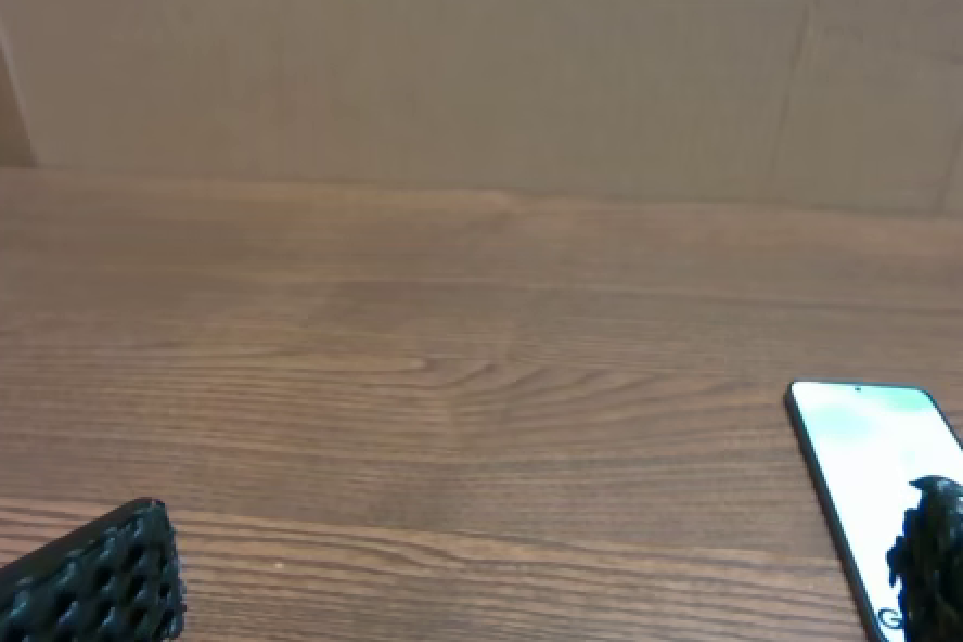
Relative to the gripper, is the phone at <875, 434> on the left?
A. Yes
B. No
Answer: B.
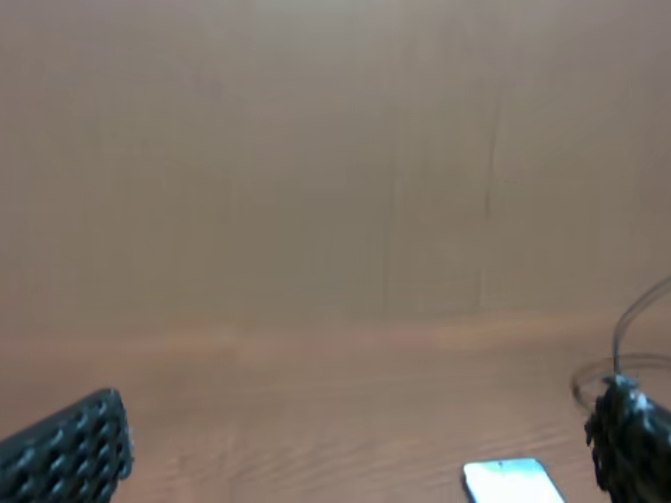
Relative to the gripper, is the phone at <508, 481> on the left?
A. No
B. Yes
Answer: A.
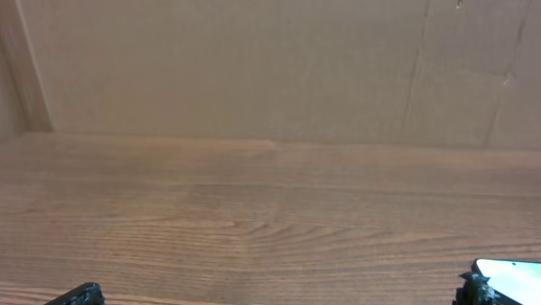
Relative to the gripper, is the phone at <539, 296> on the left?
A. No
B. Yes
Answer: A.
